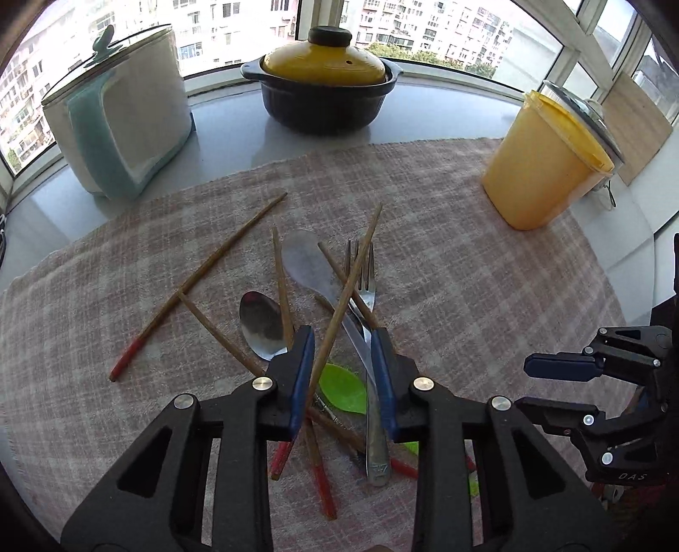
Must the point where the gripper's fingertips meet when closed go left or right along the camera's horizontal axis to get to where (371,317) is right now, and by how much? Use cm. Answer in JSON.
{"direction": "right", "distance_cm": 2.2}

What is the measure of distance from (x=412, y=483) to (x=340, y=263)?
0.181 metres

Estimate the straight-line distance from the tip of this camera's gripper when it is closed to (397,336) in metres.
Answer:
0.071

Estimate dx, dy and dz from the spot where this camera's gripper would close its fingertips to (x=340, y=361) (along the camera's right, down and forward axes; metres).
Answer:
(0.001, 0.029, 0.042)

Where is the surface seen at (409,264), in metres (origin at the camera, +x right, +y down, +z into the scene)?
(0.058, -0.003, 0.216)

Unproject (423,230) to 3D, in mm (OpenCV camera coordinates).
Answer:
(77, -35, 235)

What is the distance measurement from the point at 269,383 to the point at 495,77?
2.959ft

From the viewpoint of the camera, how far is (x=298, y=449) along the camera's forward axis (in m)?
0.140

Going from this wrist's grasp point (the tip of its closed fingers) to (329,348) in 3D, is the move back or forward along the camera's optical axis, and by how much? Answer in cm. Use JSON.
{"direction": "forward", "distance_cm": 2.9}

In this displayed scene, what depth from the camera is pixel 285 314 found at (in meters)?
0.172

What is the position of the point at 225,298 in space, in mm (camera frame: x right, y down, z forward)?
(-84, 22, 179)

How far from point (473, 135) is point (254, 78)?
1.129ft

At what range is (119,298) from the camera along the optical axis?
0.160 meters

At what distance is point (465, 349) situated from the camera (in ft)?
0.619

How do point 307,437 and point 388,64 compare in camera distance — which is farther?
point 388,64

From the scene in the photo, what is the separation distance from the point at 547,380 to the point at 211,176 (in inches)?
15.65

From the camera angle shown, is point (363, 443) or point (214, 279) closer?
point (363, 443)

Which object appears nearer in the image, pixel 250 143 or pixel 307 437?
pixel 307 437

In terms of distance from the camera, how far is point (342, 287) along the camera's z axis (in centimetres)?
19.7

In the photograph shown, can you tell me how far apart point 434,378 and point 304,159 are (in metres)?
0.237

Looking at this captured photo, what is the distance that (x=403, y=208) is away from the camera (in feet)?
0.797

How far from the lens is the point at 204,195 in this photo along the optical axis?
8.54 inches

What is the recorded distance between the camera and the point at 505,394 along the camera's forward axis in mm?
174

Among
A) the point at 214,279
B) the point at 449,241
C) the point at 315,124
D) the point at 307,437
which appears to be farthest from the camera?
the point at 315,124

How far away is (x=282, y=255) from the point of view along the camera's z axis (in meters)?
0.201

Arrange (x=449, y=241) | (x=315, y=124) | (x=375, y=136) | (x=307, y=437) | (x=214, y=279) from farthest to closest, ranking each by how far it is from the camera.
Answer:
(x=375, y=136) > (x=315, y=124) > (x=449, y=241) > (x=214, y=279) > (x=307, y=437)

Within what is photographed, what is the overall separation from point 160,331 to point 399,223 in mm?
222
